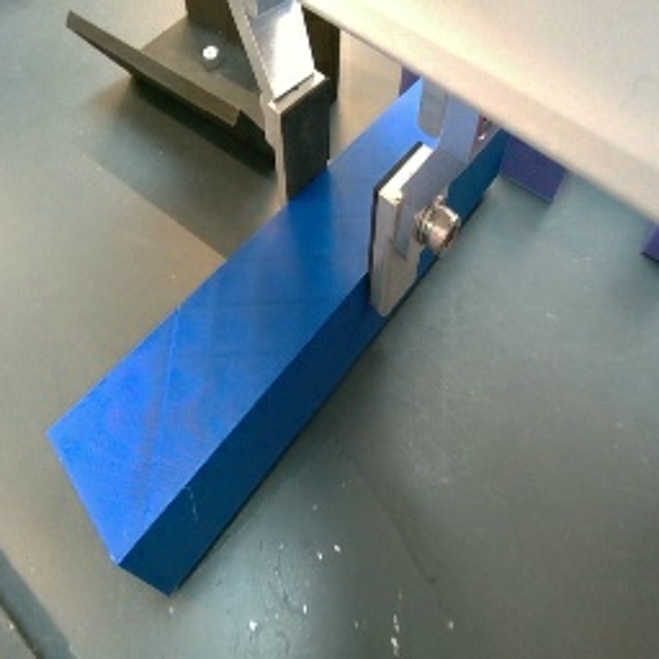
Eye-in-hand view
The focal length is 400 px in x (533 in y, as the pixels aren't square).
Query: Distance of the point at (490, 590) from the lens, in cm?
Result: The distance between the lens and the point at (490, 590) is 12.7 centimeters.
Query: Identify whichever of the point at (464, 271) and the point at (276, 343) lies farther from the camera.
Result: Between the point at (464, 271) and the point at (276, 343), the object deeper in the scene is the point at (464, 271).
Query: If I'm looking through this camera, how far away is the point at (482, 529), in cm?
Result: The depth of the point at (482, 529) is 13.5 centimeters.
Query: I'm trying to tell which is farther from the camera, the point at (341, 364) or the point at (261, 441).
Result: Given the point at (341, 364) and the point at (261, 441), the farther one from the lens is the point at (341, 364).
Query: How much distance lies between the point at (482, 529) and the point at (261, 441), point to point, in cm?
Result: The distance from the point at (482, 529) to the point at (261, 441) is 7.8 centimeters.
